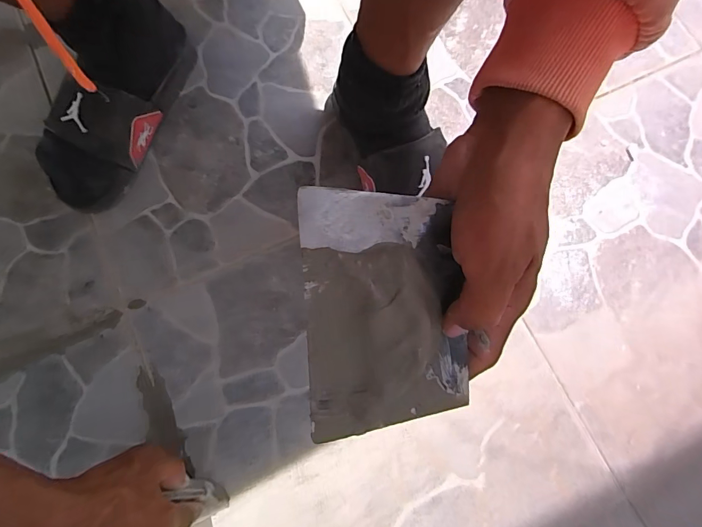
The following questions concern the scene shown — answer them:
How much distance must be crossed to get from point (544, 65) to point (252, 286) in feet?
1.15

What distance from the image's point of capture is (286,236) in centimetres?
46.1

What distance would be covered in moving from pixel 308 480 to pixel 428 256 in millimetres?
302

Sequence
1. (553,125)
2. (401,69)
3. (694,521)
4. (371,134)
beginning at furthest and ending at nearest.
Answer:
(694,521) > (371,134) > (401,69) > (553,125)

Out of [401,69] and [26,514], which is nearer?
[26,514]

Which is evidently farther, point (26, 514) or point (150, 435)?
point (150, 435)

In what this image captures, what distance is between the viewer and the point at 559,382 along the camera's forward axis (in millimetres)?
427

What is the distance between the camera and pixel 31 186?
1.518 ft

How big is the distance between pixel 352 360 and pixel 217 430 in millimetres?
268

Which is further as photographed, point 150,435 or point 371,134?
point 150,435

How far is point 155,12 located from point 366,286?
1.357ft

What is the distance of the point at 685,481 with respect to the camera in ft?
1.32

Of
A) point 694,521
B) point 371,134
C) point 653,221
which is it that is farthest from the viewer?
point 653,221

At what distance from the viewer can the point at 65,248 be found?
0.45m

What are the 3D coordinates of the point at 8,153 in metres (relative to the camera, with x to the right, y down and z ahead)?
(-0.424, -0.137, 0.470)

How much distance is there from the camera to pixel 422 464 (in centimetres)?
40.6

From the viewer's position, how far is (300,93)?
0.49 meters

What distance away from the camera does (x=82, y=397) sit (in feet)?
1.35

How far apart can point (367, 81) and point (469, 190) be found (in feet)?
0.64

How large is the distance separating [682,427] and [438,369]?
0.37 metres

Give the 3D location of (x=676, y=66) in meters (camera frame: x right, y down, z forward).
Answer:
(0.415, -0.251, 0.497)

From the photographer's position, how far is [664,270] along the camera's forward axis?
0.45 metres

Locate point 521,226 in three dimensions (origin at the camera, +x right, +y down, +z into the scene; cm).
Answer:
(8.1, -1.8, 18.5)
